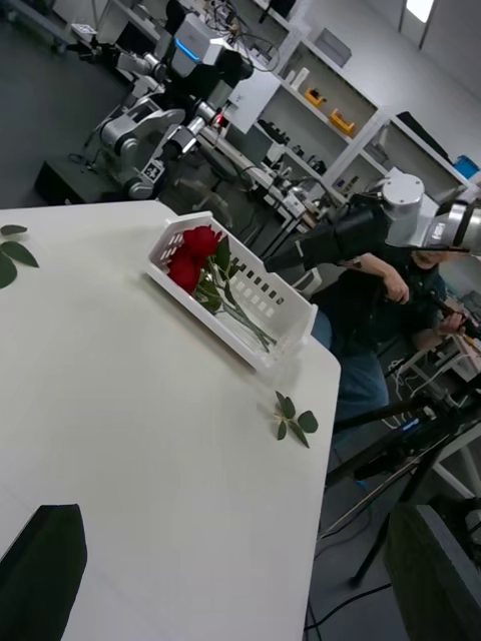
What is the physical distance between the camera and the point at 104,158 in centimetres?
228.0

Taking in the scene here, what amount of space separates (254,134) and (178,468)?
9.717ft

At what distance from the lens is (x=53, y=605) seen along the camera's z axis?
9.2cm

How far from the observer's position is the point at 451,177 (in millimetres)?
4732

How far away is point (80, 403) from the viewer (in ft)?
1.601

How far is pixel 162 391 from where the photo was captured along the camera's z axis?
59.8 centimetres

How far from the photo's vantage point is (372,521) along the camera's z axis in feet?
6.551

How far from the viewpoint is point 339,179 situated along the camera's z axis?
502.9 centimetres

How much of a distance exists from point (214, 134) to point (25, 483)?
3.018 metres

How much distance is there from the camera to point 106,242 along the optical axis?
80.4 centimetres

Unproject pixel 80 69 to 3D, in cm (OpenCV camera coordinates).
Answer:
(-193.9, -310.0, 478.5)

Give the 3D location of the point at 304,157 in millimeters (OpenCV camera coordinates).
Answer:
(851, -2111, 5061)

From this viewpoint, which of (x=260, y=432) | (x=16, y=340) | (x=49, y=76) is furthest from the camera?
(x=49, y=76)

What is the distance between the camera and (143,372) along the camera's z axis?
600 millimetres

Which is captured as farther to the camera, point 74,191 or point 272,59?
point 272,59

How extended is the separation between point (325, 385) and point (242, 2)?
18.214ft

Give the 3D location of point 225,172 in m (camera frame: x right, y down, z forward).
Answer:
(-0.113, -1.371, 3.628)

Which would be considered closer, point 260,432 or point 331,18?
point 260,432

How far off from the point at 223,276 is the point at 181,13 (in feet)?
6.069

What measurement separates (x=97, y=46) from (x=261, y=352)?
5.885ft

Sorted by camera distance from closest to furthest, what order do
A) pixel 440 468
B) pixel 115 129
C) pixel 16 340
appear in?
pixel 16 340 → pixel 115 129 → pixel 440 468

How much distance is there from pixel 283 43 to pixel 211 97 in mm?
3582

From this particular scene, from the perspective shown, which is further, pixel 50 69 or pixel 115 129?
pixel 50 69
